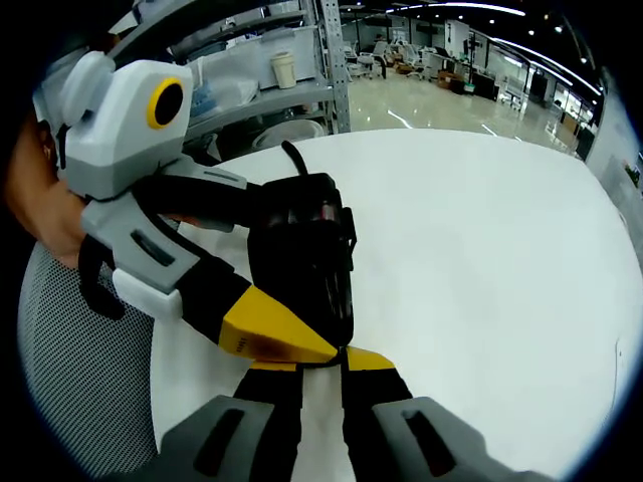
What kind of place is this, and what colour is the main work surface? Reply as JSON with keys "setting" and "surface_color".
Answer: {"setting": "office or lab", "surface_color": "white"}
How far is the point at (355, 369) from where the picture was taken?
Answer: 82 mm
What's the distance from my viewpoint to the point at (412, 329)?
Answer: 128 mm
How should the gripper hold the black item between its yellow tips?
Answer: Firmly but gently, without crushing it
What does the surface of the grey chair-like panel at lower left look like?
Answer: It has a fine mesh texture.
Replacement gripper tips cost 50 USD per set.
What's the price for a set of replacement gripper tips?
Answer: 50 USD
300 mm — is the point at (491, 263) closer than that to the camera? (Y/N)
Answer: Y
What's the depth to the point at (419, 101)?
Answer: 2313 mm
